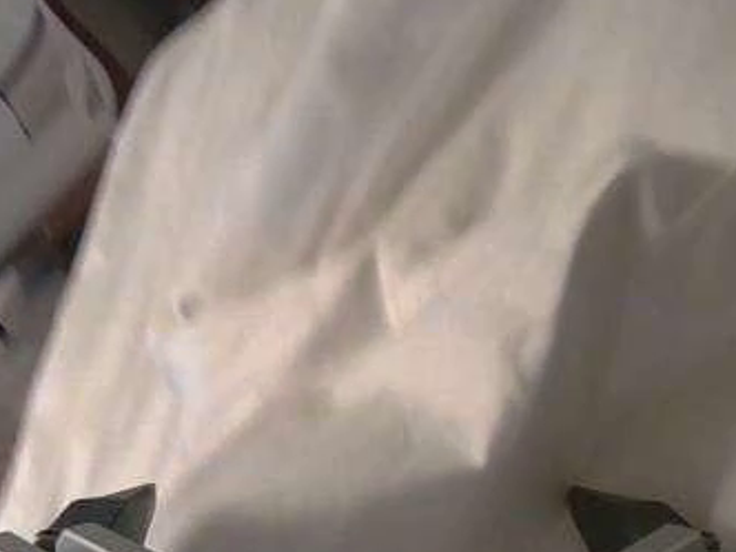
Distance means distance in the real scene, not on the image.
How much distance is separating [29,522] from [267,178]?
595 mm

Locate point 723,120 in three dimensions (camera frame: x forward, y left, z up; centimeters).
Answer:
(33.5, -13.3, 5.8)

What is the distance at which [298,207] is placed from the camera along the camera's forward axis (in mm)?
482

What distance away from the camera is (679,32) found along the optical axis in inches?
14.75

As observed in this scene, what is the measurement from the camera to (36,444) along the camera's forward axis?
1005 millimetres

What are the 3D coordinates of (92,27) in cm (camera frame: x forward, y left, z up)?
(290.4, 92.9, 83.5)

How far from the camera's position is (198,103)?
127.8 cm

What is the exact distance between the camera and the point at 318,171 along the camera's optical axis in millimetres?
484

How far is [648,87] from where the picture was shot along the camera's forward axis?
1.216ft

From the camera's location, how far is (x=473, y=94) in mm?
448

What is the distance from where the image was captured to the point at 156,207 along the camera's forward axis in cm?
121.6

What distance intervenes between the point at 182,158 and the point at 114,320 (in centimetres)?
26.0

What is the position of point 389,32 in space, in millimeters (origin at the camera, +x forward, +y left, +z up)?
(483, -11, 133)

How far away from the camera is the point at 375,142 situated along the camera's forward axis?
47.0cm
